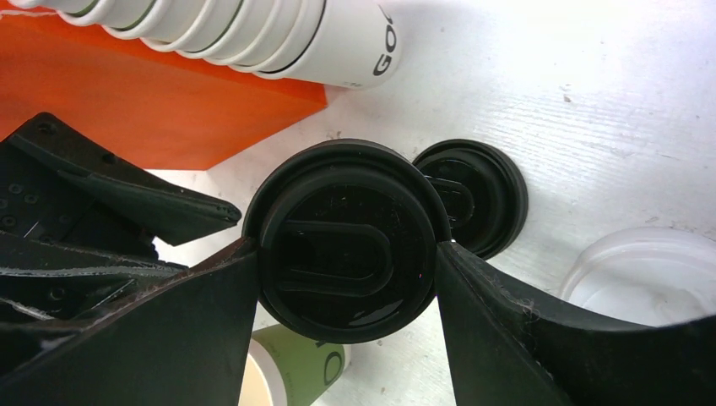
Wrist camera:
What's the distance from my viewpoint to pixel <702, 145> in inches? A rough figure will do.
8 inches

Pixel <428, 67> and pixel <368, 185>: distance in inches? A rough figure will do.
7 inches

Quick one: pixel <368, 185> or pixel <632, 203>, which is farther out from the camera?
pixel <632, 203>

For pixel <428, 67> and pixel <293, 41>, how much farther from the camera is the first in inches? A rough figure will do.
3 inches

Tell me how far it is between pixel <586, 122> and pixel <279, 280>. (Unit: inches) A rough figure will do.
8 inches

